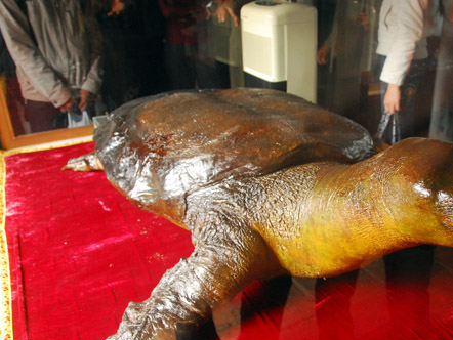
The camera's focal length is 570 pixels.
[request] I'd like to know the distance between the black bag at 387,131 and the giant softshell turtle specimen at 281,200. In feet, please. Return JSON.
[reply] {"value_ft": 3}
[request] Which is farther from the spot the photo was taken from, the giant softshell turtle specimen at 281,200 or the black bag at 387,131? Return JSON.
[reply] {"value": "black bag"}
